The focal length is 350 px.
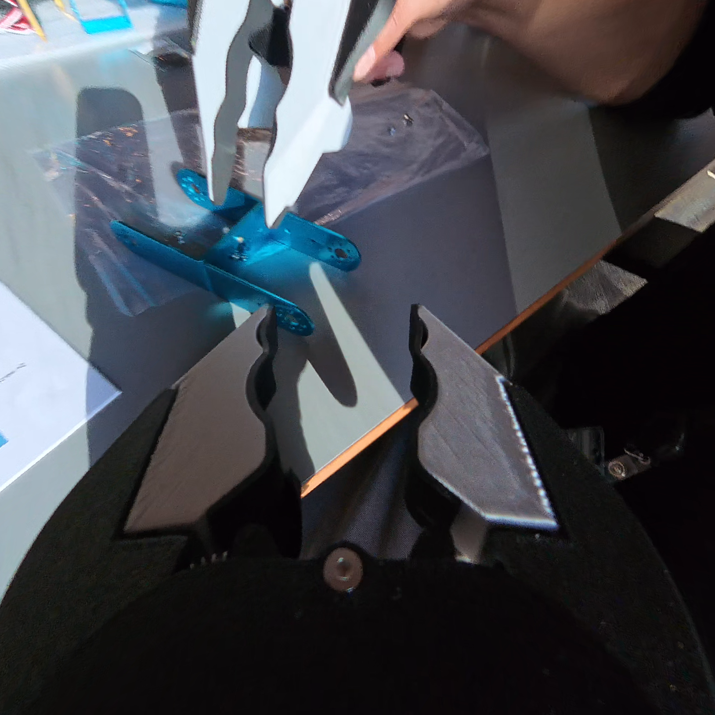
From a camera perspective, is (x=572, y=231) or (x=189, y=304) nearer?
(x=189, y=304)

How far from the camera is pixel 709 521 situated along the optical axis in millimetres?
169

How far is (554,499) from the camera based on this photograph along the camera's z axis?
0.068 meters

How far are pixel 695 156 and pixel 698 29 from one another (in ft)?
0.327

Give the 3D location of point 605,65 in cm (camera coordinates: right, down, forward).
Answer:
(19.8, -23.5, 27.8)

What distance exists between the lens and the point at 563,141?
307 millimetres

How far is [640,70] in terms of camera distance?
28.2 cm

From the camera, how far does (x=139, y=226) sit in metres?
0.213

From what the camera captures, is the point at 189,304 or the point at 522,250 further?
the point at 522,250

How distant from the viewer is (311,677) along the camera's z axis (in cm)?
4.4

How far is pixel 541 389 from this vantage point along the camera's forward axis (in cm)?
27.0

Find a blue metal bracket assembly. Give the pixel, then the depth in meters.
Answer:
(246, 247), 0.199 meters

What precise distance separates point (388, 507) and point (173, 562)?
128mm

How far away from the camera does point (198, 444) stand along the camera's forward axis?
7.6 centimetres

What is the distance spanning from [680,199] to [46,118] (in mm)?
1821

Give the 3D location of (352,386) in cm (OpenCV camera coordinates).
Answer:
(-0.3, 1.4, 17.8)

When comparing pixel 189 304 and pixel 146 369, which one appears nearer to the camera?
pixel 146 369

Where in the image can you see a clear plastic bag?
(387, 138)

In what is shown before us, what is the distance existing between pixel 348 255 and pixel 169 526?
16.9cm
